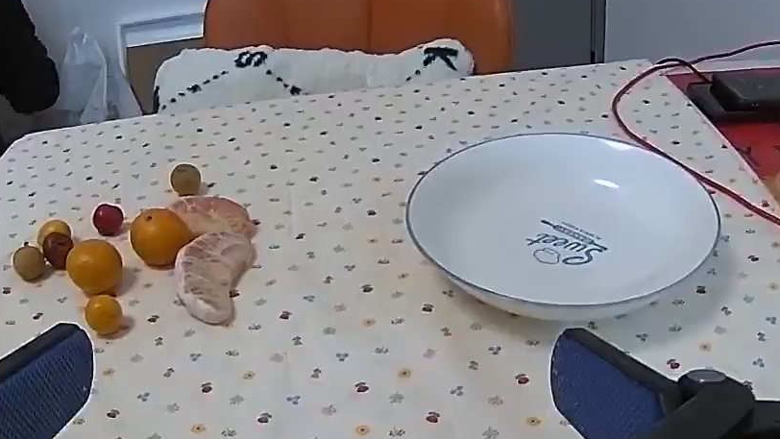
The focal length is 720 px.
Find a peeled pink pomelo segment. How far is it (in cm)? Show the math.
Position in the image: (214, 260)
Opposite edges: (177, 261), (236, 284)
Span in the image = sqrt((236 - 177)**2 + (284 - 261)**2) = 63 px
Real span ~ 4.3 cm
Distance from the camera = focal length * real span / span in the image = 720 * 4.3 / 63 = 49.1 cm
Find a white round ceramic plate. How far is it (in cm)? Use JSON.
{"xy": [546, 225], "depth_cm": 48.6}
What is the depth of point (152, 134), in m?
0.722
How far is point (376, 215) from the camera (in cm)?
53.5
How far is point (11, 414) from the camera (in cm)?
9.9
